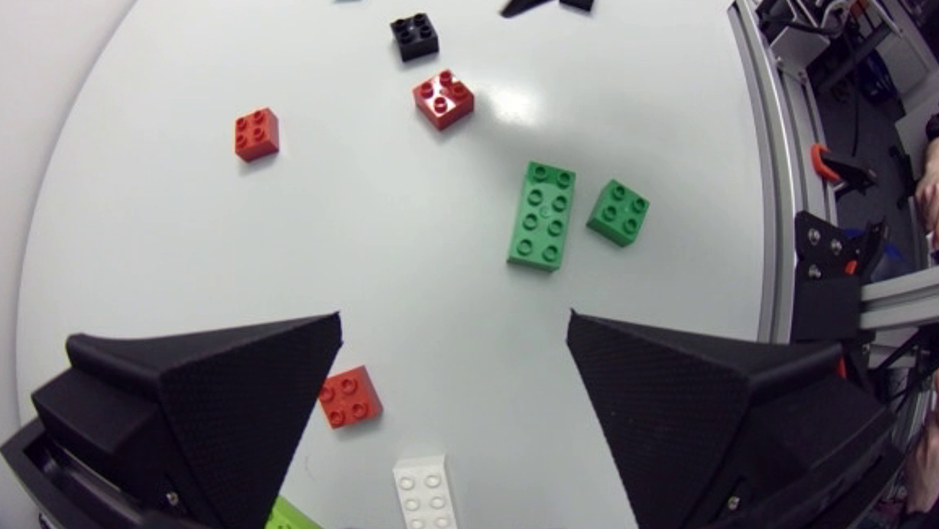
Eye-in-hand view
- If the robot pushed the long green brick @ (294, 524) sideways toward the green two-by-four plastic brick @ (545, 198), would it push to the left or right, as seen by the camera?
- right
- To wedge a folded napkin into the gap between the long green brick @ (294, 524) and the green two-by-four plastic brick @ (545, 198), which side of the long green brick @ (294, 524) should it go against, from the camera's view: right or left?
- right
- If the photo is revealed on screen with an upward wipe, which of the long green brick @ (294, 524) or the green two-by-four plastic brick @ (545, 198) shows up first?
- the long green brick
